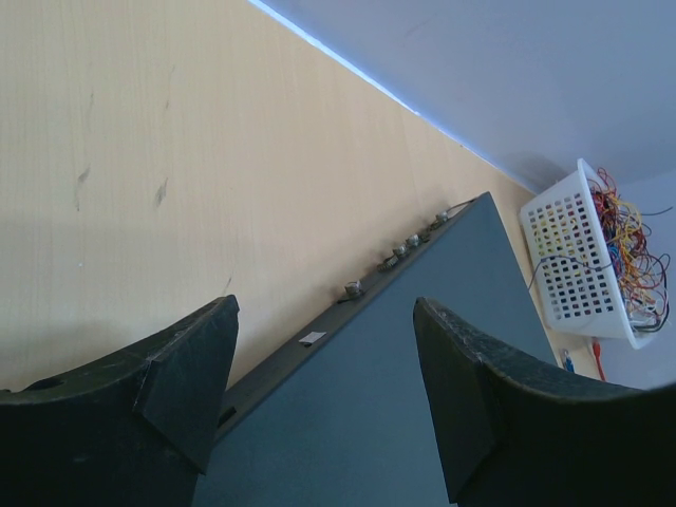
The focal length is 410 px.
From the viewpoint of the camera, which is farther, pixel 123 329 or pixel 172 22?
pixel 172 22

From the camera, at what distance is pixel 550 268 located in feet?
1.93

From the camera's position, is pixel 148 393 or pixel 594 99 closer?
pixel 148 393

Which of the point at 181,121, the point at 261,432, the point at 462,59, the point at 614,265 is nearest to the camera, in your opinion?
the point at 261,432

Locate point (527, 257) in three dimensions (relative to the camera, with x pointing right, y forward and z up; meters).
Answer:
(0.279, 0.615, 0.004)

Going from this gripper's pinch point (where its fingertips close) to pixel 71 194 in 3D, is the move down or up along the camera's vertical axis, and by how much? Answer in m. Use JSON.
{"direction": "up", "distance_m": 0.042}

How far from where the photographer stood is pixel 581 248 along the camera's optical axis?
0.55 m

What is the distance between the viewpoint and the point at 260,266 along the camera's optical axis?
0.23 meters

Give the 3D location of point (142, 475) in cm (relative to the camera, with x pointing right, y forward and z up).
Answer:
(-3.9, 8.0, -4.2)

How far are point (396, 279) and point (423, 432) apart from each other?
0.288 feet

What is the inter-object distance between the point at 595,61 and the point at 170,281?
1.479ft

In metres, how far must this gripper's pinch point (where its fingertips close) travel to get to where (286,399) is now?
0.04

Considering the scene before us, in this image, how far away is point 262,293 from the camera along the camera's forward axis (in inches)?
8.88

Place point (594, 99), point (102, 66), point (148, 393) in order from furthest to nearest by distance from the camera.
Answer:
1. point (594, 99)
2. point (102, 66)
3. point (148, 393)

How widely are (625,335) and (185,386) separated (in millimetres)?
565

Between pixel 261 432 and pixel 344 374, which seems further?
pixel 344 374

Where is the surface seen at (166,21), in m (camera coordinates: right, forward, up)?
(-0.095, 0.223, 0.130)

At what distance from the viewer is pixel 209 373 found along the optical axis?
11.9 centimetres

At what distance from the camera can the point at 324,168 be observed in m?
0.30

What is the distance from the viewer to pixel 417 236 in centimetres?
35.2

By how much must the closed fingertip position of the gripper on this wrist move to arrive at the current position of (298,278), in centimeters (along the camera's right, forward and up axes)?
(-2.0, 10.0, 0.5)

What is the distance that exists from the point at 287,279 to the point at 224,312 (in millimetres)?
107

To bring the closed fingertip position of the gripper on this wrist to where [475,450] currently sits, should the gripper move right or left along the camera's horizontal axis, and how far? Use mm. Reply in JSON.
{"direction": "right", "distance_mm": 33}

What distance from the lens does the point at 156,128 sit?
0.20 meters

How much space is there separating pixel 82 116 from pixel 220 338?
122 mm

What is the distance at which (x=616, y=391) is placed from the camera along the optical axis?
64 millimetres

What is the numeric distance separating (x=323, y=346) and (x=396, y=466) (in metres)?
0.07
